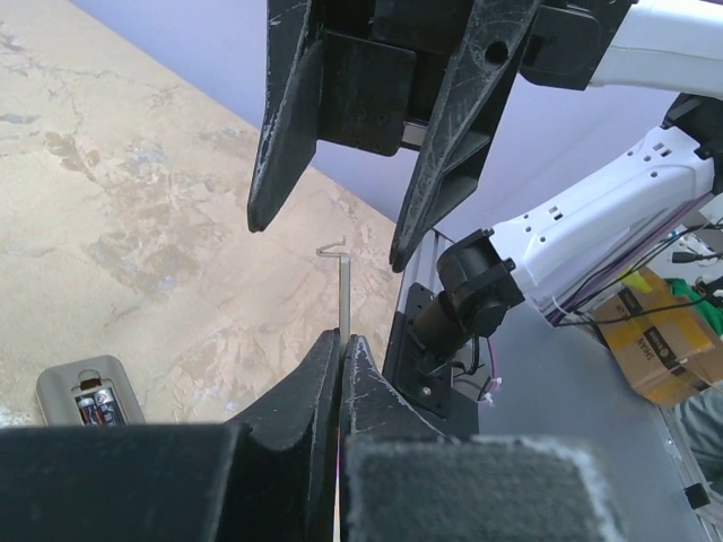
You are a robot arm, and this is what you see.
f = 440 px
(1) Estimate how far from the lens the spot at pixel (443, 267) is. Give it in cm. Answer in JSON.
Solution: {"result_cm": 47.6}
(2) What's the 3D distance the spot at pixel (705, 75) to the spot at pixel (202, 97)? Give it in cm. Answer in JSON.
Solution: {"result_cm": 61.4}
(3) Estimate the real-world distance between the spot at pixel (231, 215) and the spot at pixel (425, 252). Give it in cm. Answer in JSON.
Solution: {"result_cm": 32.5}
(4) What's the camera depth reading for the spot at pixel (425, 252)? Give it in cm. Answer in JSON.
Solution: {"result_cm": 71.2}
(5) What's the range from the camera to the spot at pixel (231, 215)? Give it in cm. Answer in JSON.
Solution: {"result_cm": 50.8}
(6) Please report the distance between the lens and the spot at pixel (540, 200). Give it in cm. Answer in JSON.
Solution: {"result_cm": 70.8}
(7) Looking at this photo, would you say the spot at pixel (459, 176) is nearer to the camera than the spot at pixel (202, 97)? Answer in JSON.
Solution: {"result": true}
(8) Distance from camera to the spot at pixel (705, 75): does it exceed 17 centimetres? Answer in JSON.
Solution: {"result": true}
